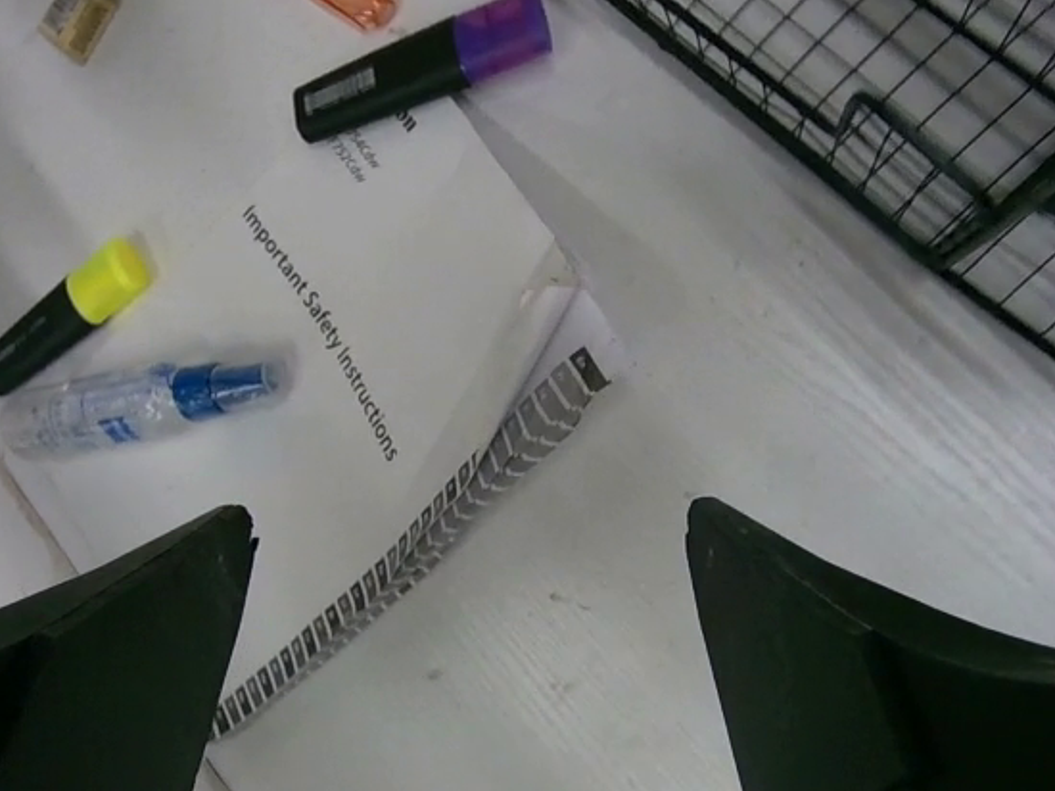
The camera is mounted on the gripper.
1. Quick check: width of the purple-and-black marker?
My estimate is 2.4 cm.
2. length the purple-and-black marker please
Approximately 10.4 cm.
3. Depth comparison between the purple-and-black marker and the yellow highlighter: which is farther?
The yellow highlighter is more distant.
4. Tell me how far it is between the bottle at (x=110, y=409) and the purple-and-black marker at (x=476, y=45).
Around 20.3 cm, point to point.
